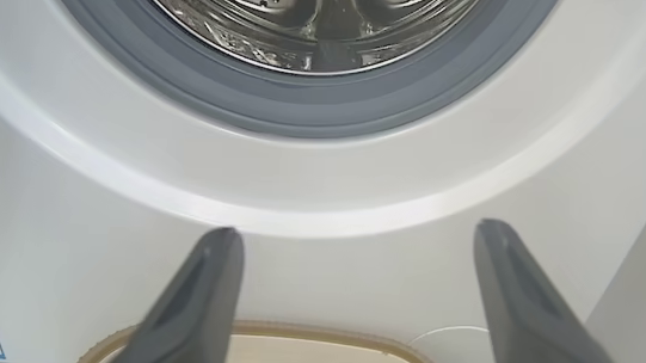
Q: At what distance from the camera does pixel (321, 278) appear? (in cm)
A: 46 cm.
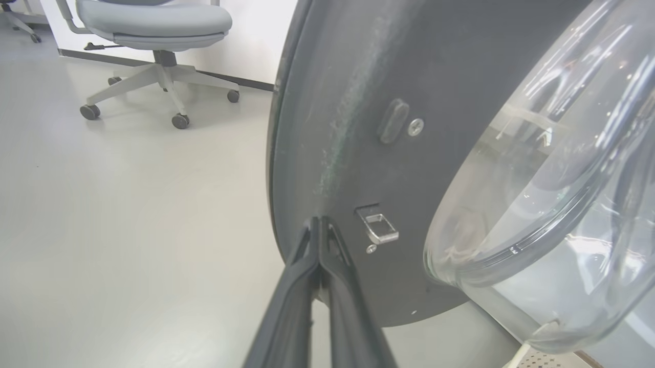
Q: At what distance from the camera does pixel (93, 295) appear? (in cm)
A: 47 cm.
